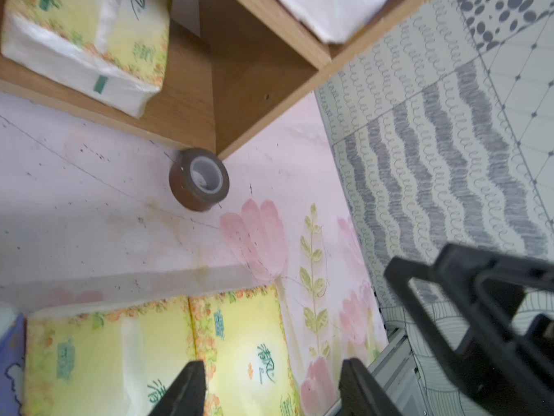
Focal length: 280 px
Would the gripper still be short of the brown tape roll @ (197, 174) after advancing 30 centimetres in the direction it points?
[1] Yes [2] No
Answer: [2] No
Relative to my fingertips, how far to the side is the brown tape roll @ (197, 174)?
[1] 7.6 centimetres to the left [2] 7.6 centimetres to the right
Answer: [1] 7.6 centimetres to the left
